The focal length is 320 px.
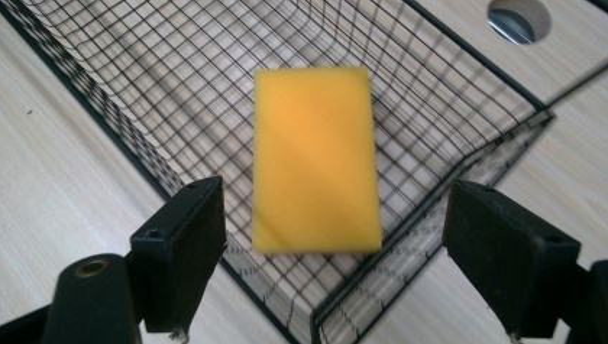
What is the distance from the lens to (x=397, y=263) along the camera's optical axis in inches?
7.03

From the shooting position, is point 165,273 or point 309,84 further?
point 309,84

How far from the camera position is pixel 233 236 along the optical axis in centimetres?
19.8

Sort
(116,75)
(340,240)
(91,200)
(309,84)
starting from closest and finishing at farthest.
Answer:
1. (340,240)
2. (309,84)
3. (91,200)
4. (116,75)

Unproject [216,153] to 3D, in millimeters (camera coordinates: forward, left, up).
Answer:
(211, 59, 12)

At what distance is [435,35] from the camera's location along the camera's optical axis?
9.19 inches

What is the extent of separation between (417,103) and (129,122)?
198 mm

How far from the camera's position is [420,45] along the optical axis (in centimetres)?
23.2

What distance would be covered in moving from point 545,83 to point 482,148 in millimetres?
93

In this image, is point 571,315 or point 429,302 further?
point 429,302

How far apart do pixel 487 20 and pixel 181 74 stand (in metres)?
0.236

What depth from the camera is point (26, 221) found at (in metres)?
0.197

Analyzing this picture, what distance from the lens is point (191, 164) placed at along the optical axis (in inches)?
8.22

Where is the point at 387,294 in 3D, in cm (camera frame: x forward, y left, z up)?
(17.1, -4.5, -6.7)

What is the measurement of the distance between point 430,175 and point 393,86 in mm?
69

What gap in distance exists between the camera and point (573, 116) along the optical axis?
224 mm

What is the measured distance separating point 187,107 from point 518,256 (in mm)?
208

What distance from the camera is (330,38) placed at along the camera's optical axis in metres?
0.233

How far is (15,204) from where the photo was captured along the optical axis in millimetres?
200

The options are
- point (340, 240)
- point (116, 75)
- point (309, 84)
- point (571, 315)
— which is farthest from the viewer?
point (116, 75)

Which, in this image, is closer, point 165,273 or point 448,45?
point 165,273

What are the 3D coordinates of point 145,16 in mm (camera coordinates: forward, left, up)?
(238, 121, 119)

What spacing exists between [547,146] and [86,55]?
338 mm
